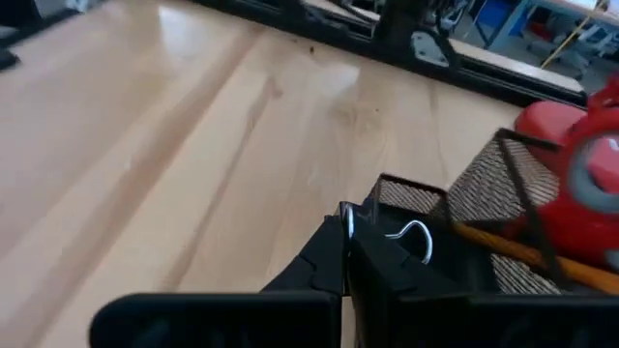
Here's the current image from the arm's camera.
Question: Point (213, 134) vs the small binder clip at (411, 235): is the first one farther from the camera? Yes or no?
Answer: yes

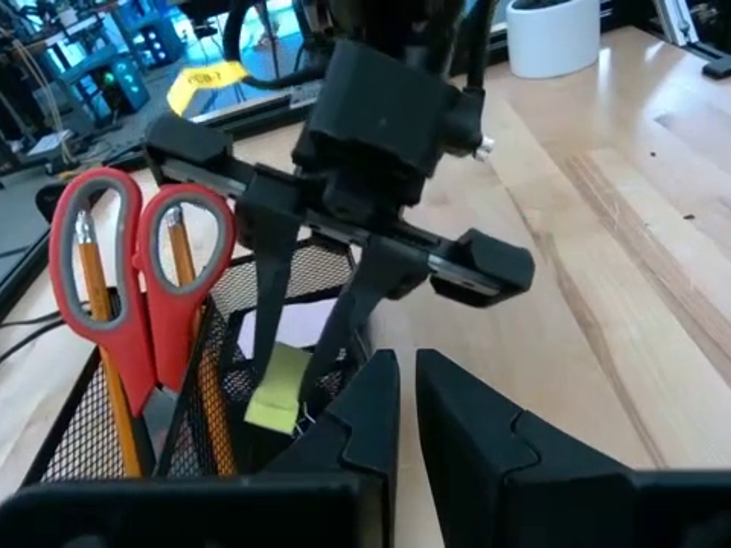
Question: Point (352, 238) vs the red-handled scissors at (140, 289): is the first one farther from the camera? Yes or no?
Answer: yes

